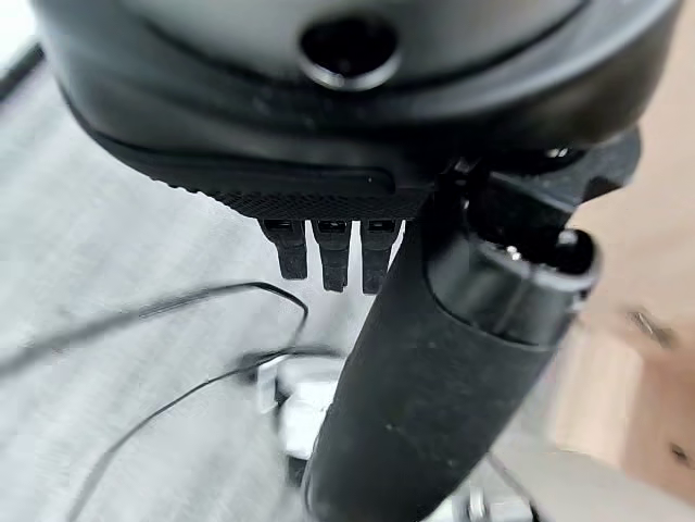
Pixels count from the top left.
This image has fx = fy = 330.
Question: Based on this photo, what's the distance between the spot at pixel <71, 332> and the spot at pixel <376, 185>, in centimeters? Answer in JSON.
Answer: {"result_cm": 70.1}

Question: what depth is the spot at pixel <71, 332> at
(in centimeters) Answer in JSON.
Answer: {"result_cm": 55.0}

Question: Say whether the spot at pixel <13, 460> is located less than 34 centimeters from the camera that shot this. Answer in JSON.
Answer: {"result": false}

Question: So how far away from us is the spot at pixel <121, 263> in this picture, in centimeters? Answer in JSON.
Answer: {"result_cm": 58.3}

